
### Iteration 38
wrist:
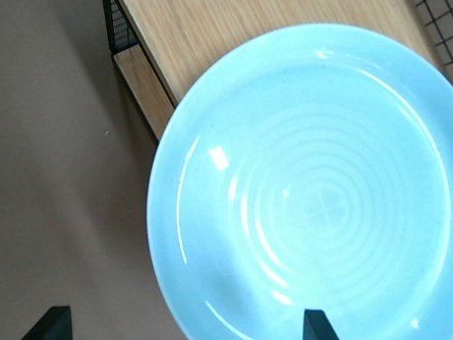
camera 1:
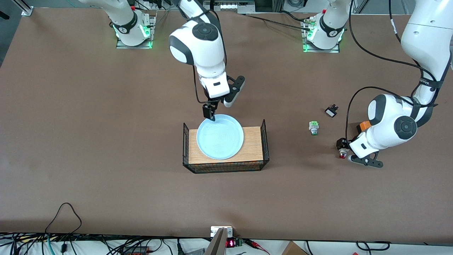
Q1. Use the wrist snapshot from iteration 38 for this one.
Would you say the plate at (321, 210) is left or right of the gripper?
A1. right


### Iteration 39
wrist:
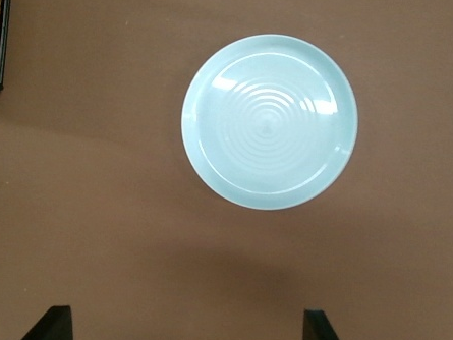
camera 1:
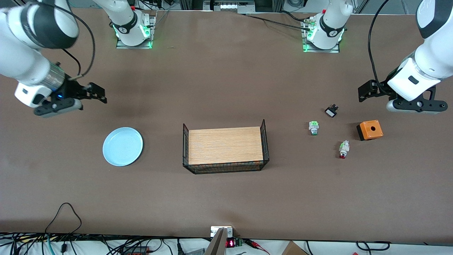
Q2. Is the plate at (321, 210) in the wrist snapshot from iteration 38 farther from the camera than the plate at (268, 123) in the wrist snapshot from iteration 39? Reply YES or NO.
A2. NO

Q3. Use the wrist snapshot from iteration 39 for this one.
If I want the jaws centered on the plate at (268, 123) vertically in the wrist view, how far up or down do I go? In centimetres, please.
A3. 8.5 up

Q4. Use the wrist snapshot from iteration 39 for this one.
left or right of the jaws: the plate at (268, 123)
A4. right

